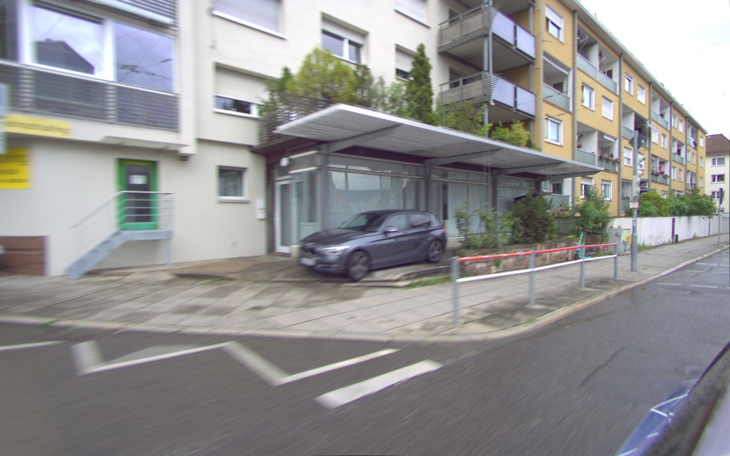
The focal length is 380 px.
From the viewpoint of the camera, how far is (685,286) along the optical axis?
366 inches

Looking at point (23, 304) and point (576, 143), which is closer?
point (23, 304)

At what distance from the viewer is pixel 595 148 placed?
83.4ft

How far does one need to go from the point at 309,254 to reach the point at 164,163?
17.4 feet

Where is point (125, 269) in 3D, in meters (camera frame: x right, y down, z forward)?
(-5.62, 1.06, 9.03)

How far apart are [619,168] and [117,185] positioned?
31675 millimetres

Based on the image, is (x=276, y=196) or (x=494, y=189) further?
(x=494, y=189)

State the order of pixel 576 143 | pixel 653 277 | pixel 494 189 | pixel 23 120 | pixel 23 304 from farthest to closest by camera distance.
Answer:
pixel 576 143 > pixel 494 189 > pixel 653 277 > pixel 23 120 > pixel 23 304

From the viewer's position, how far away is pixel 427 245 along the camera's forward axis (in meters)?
9.55

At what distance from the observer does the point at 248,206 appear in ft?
39.3

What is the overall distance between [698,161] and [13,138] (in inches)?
2724

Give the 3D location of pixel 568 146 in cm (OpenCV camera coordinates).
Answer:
(1203, -429, 2174)

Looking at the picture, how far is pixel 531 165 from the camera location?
14.8m

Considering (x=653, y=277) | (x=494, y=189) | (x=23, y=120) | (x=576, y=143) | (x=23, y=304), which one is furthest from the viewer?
(x=576, y=143)

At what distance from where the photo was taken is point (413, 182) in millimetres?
13032

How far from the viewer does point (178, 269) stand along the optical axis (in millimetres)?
9158

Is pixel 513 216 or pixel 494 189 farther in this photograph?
pixel 494 189

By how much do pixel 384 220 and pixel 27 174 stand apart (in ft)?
27.1

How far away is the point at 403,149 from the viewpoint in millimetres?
11470

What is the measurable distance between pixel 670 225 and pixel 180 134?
95.7ft

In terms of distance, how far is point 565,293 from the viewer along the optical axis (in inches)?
306

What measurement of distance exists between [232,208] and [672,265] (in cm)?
1506

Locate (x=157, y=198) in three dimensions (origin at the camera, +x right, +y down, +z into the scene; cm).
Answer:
(-564, -67, 1049)
